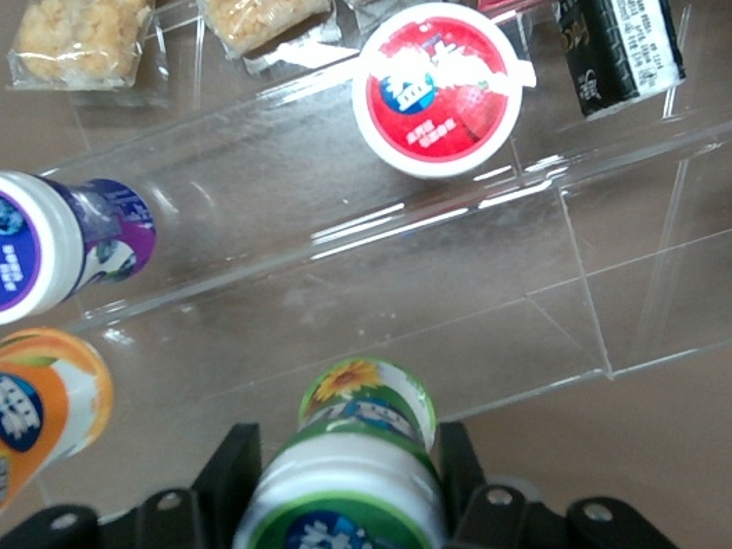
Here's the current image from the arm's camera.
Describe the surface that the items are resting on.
The items are on a clear, tiered display stand above a brownish tiled surface.
Which is closer: the green gum seen at x=343, y=509, pixel x=134, y=266?
the green gum seen at x=343, y=509
How far does pixel x=122, y=442 lie from the point of view of this shot?
approximately 8.9 inches
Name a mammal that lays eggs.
The platypus
I want to know how far pixel x=499, y=430 is from the camera.
approximately 14.2 inches
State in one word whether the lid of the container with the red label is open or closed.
Closed
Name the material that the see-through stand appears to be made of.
Clear plastic or acrylic
